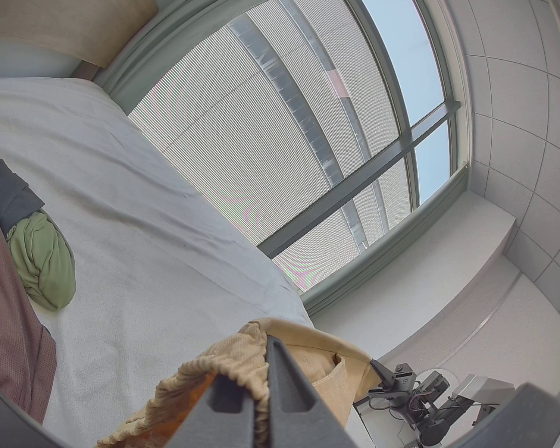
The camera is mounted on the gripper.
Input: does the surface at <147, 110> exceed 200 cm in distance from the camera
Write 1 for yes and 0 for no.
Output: 0
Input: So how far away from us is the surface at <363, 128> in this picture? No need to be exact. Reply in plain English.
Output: From where the picture was taken, the surface at <363, 128> is about 141 cm away.
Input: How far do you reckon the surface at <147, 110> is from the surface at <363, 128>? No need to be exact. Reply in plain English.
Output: The distance from the surface at <147, 110> to the surface at <363, 128> is 151 cm.
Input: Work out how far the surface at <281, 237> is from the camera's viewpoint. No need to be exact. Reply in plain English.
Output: The range from the camera to the surface at <281, 237> is 156 cm.
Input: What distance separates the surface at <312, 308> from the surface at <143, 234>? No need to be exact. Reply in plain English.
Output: The vector from the surface at <312, 308> to the surface at <143, 234> has a length of 190 cm.
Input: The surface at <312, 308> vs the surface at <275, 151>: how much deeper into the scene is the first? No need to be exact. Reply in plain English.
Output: The surface at <312, 308> is farther from the camera than the surface at <275, 151> by 68 cm.
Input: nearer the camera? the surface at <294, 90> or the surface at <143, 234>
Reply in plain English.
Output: From the camera's viewpoint, the closer of the surface at <294, 90> and the surface at <143, 234> is the surface at <143, 234>.
